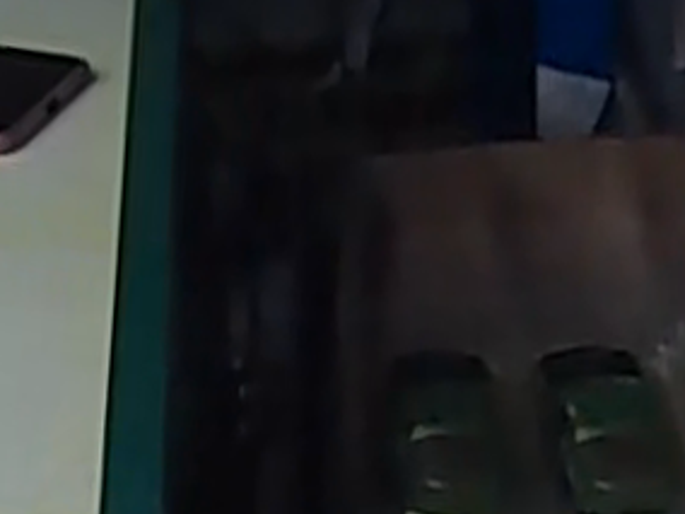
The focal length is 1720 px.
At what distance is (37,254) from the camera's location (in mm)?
636

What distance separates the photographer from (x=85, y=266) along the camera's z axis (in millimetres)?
625

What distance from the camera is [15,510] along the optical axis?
51.7 centimetres

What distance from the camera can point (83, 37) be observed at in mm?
771

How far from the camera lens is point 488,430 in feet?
2.607

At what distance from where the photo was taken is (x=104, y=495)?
0.520m

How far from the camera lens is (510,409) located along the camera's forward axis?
81.1 cm

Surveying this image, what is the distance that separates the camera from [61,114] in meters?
0.721

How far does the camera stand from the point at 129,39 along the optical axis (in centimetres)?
73.9
